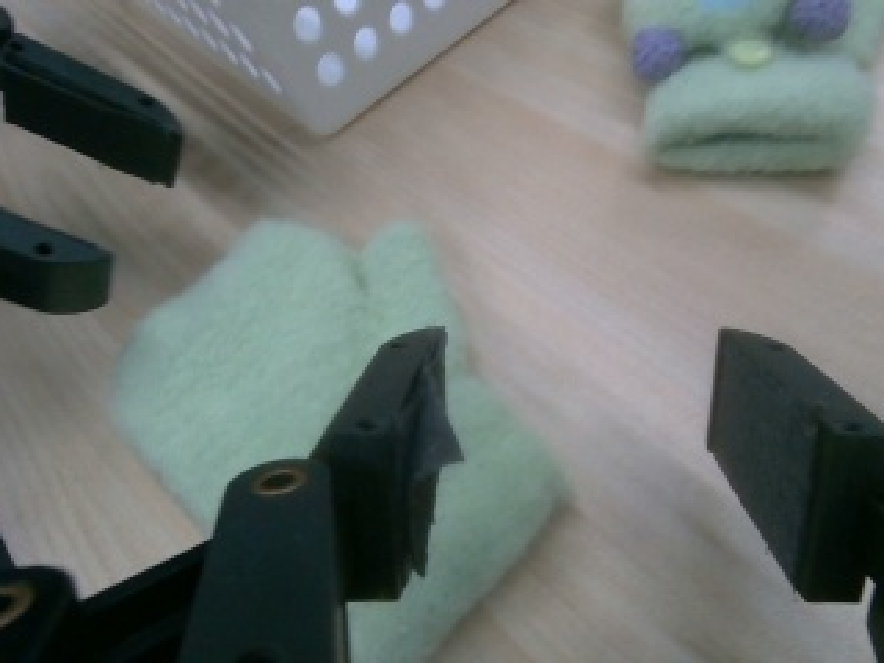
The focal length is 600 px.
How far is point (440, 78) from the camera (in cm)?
21.3
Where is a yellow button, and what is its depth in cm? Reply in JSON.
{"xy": [750, 51], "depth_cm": 16.4}
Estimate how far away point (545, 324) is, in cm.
15.4
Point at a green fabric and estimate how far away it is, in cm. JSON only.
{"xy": [247, 357], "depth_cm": 15.0}
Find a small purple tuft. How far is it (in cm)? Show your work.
Position in the image: (656, 45)
Opposite edges: (633, 55), (683, 55)
Apparent size = 683 − 633 = 50 px
Real size ≈ 1.4 cm
Distance from the camera = focal length × real size / apparent size = 600 × 1.4 / 50 = 16.8 cm
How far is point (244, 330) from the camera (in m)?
0.153
